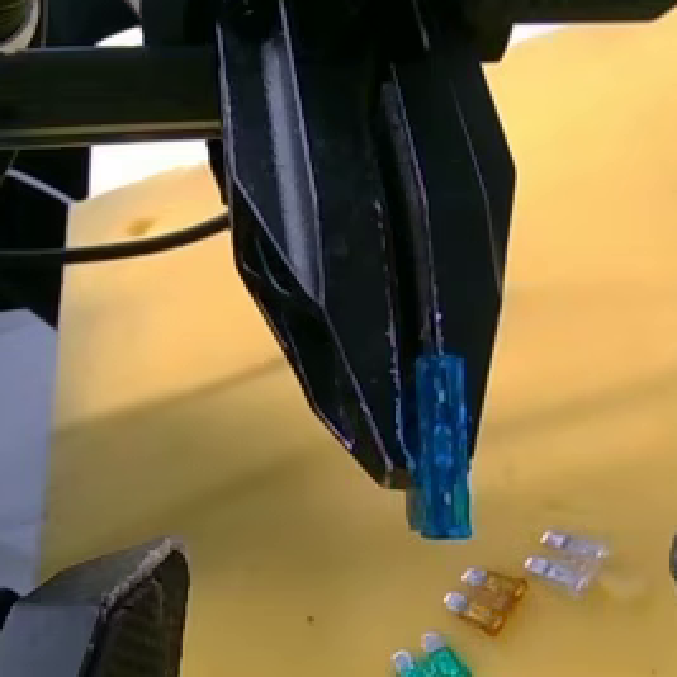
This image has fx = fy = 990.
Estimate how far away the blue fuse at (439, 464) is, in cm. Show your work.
True size: about 1.9 cm
Edges: (439, 353), (439, 538)
Size in pixels = 538 - 353 = 185 px
Distance from the camera = focal length * true size / size in pixels = 990 * 1.9 / 185 = 10.2 cm
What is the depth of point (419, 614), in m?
0.275
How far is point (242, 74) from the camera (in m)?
0.122
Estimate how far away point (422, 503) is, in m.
0.097
